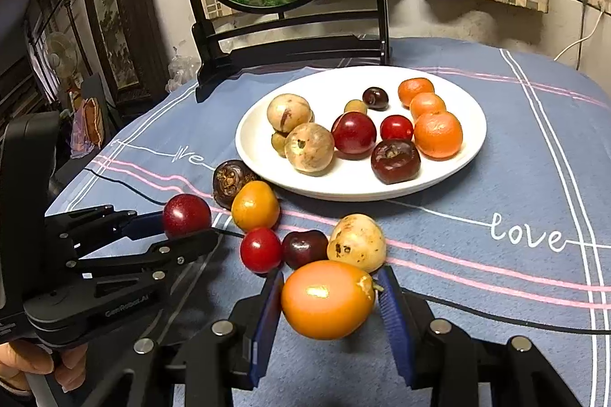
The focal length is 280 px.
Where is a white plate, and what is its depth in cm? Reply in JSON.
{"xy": [327, 90], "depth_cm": 34.9}
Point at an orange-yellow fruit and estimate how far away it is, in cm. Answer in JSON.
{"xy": [327, 297], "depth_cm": 10.0}
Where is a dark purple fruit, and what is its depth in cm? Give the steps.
Location: (395, 158)
Opposite edges: (371, 161), (420, 161)
Apparent size = 420 - 371 = 49 px
Real size ≈ 4.0 cm
Depth = focal length · real size / apparent size = 280 · 4.0 / 49 = 22.9 cm
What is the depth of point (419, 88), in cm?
28.3
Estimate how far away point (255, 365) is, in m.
0.065
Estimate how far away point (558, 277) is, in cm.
14.2
